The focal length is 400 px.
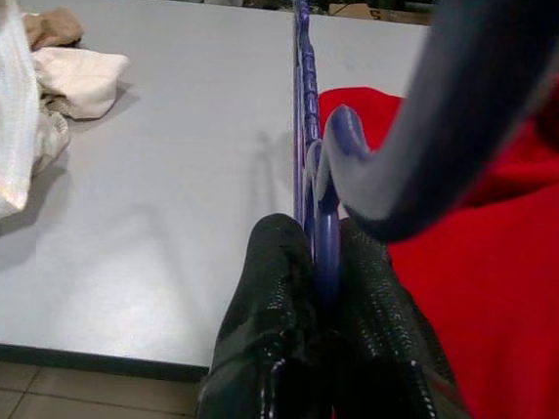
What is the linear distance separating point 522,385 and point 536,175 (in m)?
0.133

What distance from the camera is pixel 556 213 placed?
0.701ft

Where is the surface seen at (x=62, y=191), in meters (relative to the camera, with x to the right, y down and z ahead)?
(-0.147, -0.012, 0.268)

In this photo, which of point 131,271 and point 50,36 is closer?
point 131,271

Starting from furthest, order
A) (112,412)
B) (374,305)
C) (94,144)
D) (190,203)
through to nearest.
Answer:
(112,412) → (94,144) → (190,203) → (374,305)

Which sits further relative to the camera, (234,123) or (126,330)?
(234,123)

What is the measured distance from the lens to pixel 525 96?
4.1 centimetres

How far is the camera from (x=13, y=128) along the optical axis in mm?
240

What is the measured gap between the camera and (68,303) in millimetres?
201

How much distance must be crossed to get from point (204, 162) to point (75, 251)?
116 millimetres

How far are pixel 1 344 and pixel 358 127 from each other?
0.198 metres

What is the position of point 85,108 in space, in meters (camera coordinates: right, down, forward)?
(-0.164, -0.085, 0.335)

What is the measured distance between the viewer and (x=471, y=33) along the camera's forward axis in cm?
4.1

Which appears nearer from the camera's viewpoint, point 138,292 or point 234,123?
point 138,292

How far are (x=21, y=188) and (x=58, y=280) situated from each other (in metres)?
0.062

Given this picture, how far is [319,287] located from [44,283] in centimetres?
19.4

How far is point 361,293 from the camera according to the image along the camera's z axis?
0.065m

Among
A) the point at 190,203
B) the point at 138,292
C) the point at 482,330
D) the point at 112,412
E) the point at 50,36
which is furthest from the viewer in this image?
the point at 112,412

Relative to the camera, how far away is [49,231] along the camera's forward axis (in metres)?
0.239

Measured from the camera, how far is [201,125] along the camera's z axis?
1.156 ft

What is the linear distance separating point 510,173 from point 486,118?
22.7 cm

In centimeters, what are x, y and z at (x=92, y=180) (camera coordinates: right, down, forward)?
(-13.2, -2.1, 28.0)

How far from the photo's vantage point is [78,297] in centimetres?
20.4
